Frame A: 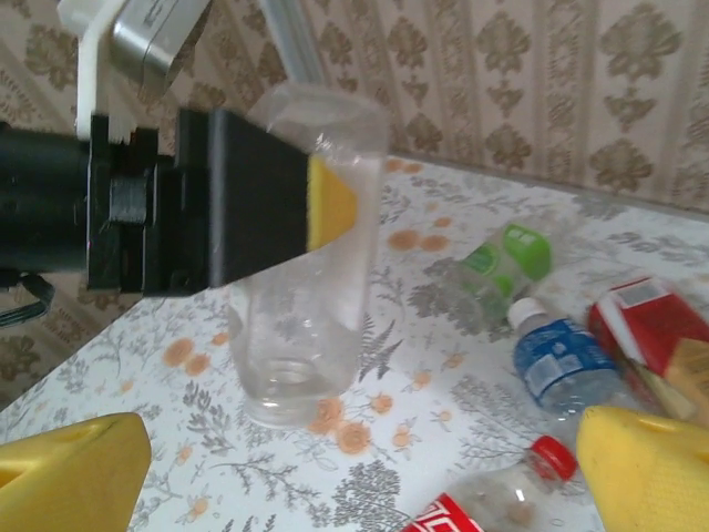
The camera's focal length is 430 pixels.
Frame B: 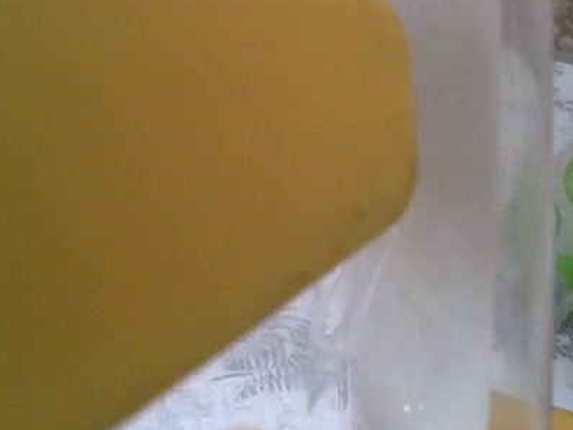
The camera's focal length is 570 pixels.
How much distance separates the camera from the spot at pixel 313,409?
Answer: 34.3 cm.
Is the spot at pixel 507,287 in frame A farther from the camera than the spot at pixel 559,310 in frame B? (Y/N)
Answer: Y.
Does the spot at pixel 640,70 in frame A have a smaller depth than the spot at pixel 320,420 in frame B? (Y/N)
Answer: N.
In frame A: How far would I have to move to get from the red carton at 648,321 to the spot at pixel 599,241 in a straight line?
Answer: 17.0 cm.
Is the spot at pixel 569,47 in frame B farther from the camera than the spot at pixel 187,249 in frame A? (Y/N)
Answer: Y.
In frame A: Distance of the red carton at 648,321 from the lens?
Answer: 30.8 cm.
